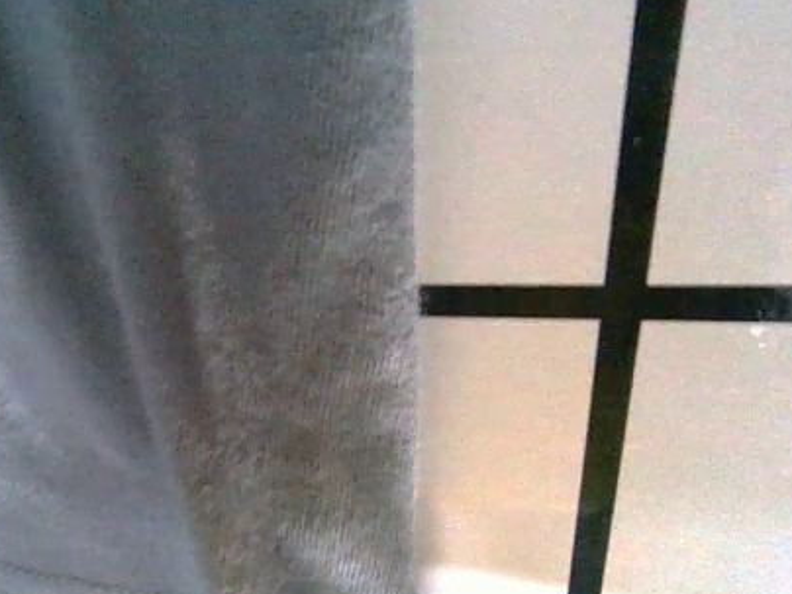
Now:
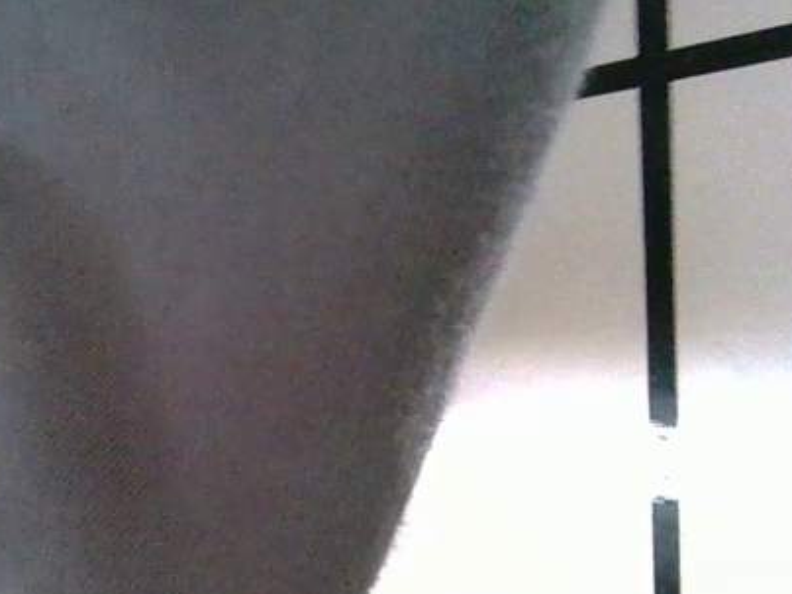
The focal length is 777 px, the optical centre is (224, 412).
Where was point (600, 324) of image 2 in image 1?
out of view
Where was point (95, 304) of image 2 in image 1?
out of view
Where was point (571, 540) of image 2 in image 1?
[483, 54]
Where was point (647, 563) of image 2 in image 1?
[621, 90]
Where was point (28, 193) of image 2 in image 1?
out of view
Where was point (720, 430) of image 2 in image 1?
out of view
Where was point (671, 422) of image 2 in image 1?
out of view
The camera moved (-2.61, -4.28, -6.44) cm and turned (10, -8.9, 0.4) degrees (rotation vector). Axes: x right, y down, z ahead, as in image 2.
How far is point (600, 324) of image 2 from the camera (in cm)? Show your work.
Same point in image 1: out of view, so can't triangulate
Depth: about 11.8 cm
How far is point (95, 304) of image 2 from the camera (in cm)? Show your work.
Same point in image 1: out of view, so can't triangulate
Depth: about 11.5 cm
